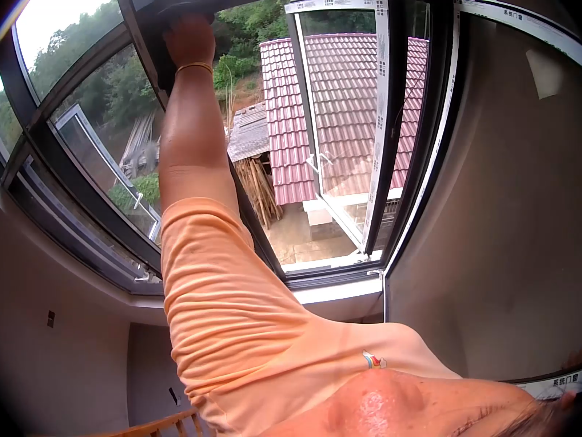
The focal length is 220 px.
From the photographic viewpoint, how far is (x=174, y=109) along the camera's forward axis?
0.24m

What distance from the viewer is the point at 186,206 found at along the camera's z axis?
0.636 ft

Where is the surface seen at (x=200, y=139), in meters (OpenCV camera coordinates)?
(-0.104, -0.090, 0.229)

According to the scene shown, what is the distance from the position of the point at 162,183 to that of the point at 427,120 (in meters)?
0.65

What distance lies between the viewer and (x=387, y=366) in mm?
192

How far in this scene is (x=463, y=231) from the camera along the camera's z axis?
608mm

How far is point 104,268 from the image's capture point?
980 millimetres

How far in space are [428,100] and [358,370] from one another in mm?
629

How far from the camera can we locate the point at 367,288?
3.905 feet

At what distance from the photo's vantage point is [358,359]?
183 mm

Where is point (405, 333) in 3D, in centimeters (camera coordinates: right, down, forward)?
(16.0, 15.9, 25.2)

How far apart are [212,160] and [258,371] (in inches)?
8.50

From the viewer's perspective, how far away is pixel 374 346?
0.674 feet

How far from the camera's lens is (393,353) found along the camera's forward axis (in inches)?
8.19

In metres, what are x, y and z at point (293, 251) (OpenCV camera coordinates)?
(0.071, 1.110, 7.374)
